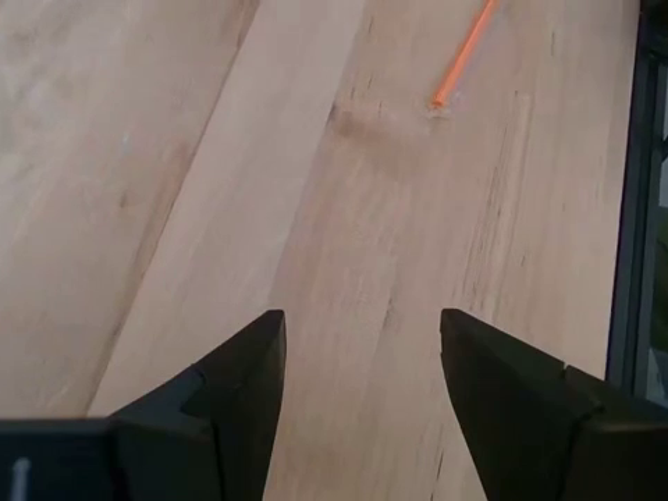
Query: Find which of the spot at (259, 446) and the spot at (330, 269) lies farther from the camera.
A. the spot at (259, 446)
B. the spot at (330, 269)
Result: B.
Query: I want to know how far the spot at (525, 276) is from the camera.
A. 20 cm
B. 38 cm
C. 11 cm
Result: A.
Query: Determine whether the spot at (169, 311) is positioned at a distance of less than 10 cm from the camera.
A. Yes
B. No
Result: B.
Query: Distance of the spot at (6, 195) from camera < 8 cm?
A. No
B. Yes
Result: A.
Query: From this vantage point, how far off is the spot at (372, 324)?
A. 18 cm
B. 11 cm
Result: A.
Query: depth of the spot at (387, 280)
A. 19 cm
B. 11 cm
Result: A.
